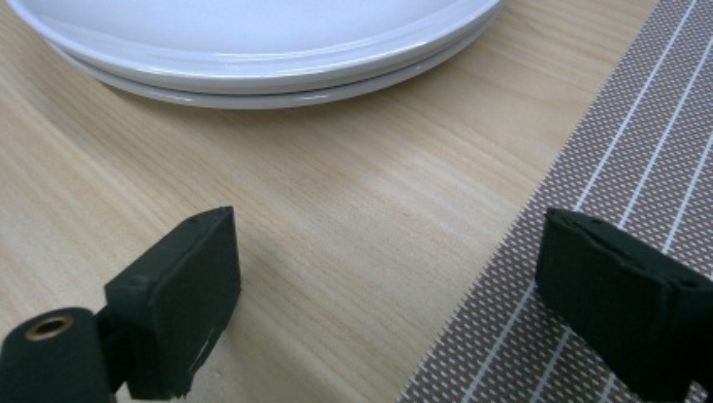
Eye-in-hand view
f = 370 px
Check whether the camera can see a striped placemat. Return a boolean.
=> true
How far would I have to move to get from the spot at pixel column 274, row 296 to the spot at pixel column 401, row 314 in a straight line (cm)?
=> 3
Find the depth of the spot at pixel column 333, row 165. Answer in cm.
=> 12
